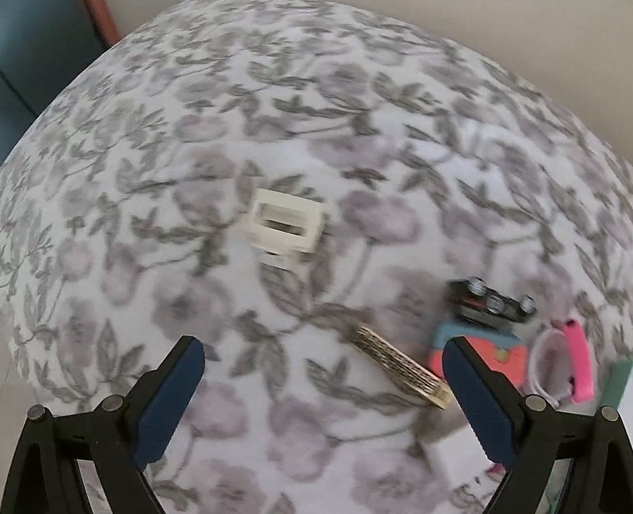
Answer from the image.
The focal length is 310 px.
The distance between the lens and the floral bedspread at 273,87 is 303 millimetres.
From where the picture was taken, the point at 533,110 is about 278 millimetres away.
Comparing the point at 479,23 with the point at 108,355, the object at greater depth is the point at 479,23.
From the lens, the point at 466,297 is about 186 millimetres away.
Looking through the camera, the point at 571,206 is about 229 millimetres away.
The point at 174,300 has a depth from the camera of 224 millimetres.
